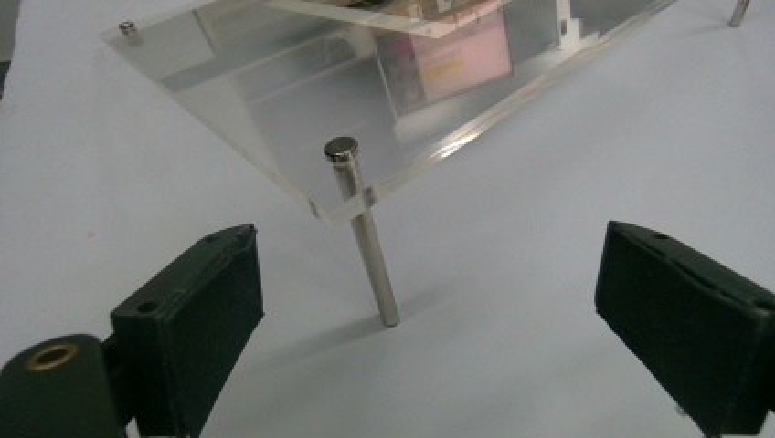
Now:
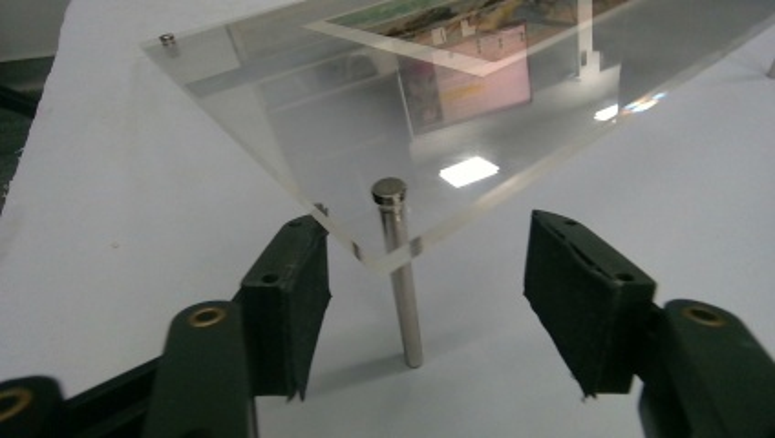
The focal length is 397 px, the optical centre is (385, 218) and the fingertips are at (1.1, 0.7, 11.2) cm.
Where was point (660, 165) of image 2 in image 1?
[627, 116]
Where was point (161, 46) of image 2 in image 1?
[122, 35]
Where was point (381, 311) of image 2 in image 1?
[354, 275]
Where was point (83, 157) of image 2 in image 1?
[52, 152]
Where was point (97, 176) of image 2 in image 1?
[68, 168]
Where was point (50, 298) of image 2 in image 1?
[29, 289]
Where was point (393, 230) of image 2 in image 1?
[350, 185]
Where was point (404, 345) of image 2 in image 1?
[379, 305]
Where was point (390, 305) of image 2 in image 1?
[360, 265]
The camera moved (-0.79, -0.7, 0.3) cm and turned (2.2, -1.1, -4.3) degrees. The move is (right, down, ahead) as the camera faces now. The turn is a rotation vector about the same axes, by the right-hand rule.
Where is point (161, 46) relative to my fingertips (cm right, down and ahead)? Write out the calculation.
Same point in image 1: (122, 35)
Lens distortion: small
Without the rotation = (122, 35) rotated by (-2.2, 1.1, 4.3) degrees = (151, 37)
Disparity in x = 151 − 161 = -10 px
Pixels from centre = 151 − 385 = -234 px
Depth = (focal length × move right − pixels from centre × move ahead) ÷ disparity = (397 × (-0.79) − (-234) × 0.3) ÷ (-10) = (-313.63 − (-70.2)) ÷ (-10) = -243.43 ÷ (-10) = 24.3 cm
Right of the camera ≈ -13.8 cm
Down from the camera ≈ -10.7 cm
Offset = (right, down, depth) − fingertips = (-13.8, -10.7, 24.3) − (1.1, 0.7, 11.2) = (-14.9, -11.4, 13.1) cm
Between the fingers? no
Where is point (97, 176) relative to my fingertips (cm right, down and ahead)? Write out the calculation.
Same point in image 1: (68, 168)
Lens distortion: small
Without the rotation = (68, 168) rotated by (-2.2, 1.1, 4.3) degrees = (86, 161)
Disparity in y = 161 − 176 = -15 px
Pixels from centre = 161 − 218 = -57 px
Depth = (focal length × move down − pixels from centre × move ahead) ÷ disparity = (397 × (-0.7) − (-57) × 0.3) ÷ (-15) = (-277.9 − (-17.1)) ÷ (-15) = -260.8 ÷ (-15) = 17.4 cm
Right of the camera ≈ -12.8 cm
Down from the camera ≈ -1.9 cm
Offset = (right, down, depth) − fingertips = (-12.8, -1.9, 17.4) − (1.1, 0.7, 11.2) = (-13.9, -2.6, 6.2) cm
Between the fingers? no
